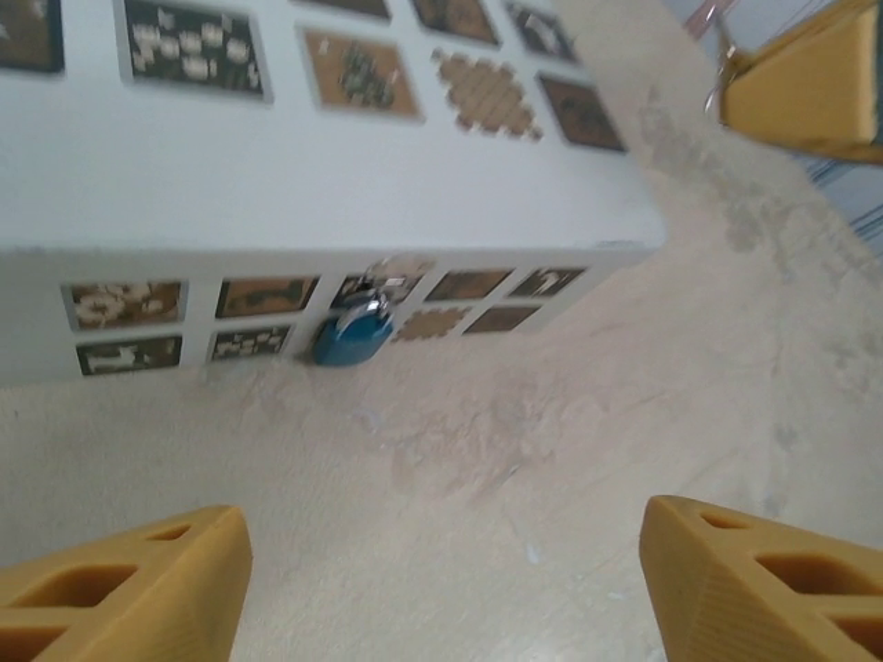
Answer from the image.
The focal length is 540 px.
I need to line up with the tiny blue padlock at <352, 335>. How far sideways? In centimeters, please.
About 3.1 cm left.
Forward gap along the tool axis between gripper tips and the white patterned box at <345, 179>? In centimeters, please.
8.7 cm from the fingertips.
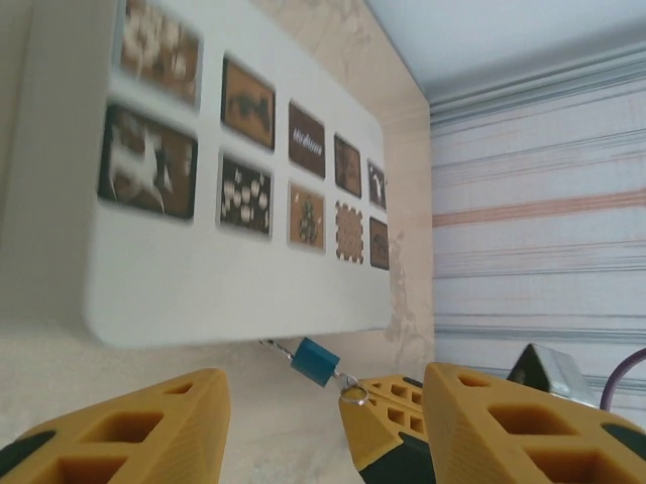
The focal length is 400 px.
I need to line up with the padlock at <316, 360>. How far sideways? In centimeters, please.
About 0.3 cm left.
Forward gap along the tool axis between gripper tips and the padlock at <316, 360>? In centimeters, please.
10.0 cm from the fingertips.
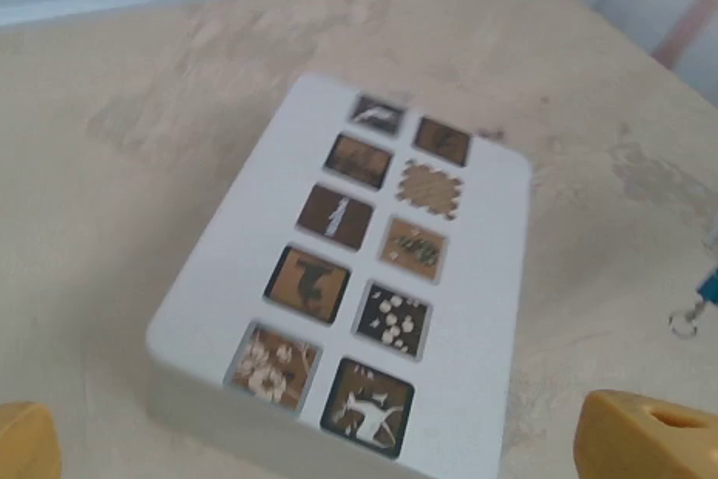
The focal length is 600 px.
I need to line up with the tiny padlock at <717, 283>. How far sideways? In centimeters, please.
About 23.0 cm right.
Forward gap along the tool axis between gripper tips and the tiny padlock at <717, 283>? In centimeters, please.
21.4 cm from the fingertips.
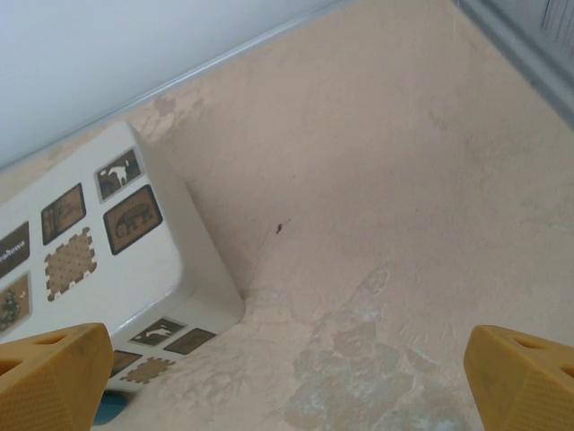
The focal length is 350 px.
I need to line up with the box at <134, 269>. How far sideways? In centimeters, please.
About 9.1 cm left.
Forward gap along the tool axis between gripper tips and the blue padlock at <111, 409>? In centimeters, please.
8.8 cm from the fingertips.
